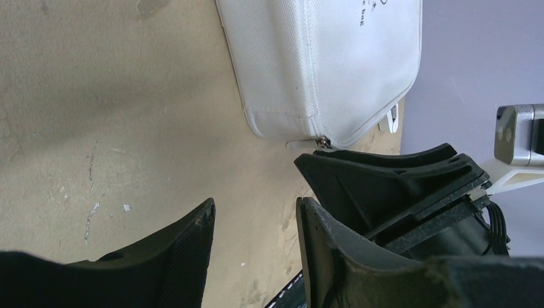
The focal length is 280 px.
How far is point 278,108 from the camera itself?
243 mm

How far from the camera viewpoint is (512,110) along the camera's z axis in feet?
0.593

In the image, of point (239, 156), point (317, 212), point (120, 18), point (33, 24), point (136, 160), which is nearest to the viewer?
point (317, 212)

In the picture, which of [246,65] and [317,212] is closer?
[317,212]

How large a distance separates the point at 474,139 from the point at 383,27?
50.1 centimetres

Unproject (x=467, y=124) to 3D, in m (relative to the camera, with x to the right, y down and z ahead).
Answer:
(0.437, -0.074, 0.621)

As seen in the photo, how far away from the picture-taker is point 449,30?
1.895 feet

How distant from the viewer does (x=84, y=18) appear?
16.8cm

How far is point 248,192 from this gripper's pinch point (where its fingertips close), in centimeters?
16.4

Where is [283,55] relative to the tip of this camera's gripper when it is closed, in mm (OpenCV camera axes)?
(13, -101, 59)

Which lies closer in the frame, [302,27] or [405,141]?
[302,27]

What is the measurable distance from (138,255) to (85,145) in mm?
145

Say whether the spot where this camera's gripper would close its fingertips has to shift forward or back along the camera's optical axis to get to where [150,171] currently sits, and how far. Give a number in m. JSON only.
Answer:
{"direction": "forward", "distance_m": 0.071}

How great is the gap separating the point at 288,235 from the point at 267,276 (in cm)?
6.0

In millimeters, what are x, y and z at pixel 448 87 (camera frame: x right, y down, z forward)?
(391, -157, 620)

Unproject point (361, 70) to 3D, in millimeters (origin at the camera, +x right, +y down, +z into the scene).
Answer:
(81, -82, 261)

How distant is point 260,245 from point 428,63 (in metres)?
0.567

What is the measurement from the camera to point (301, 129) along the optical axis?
241mm

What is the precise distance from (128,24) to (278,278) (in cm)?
34.9

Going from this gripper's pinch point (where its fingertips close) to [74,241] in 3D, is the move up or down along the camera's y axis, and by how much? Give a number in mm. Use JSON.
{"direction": "down", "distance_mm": 34}

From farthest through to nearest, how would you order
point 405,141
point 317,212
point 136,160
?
point 405,141 > point 136,160 > point 317,212

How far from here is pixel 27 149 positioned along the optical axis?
160 millimetres

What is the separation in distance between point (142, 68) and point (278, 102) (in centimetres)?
10.9

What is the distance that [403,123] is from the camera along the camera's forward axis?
0.716 meters

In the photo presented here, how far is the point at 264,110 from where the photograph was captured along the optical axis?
257 mm

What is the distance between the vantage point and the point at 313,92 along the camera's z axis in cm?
21.8

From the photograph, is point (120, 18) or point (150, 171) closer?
point (120, 18)
